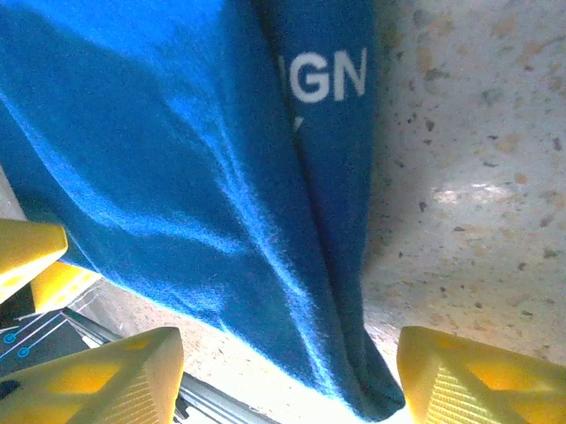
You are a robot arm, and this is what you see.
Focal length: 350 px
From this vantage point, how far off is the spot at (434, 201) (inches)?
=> Approximately 2.9in.
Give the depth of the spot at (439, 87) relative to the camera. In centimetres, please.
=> Approximately 6.1cm.
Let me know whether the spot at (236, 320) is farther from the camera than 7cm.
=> Yes.
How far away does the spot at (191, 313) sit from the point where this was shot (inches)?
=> Approximately 5.5in.
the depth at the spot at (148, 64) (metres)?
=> Approximately 0.087m.
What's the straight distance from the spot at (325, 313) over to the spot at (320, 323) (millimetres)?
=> Approximately 4mm.
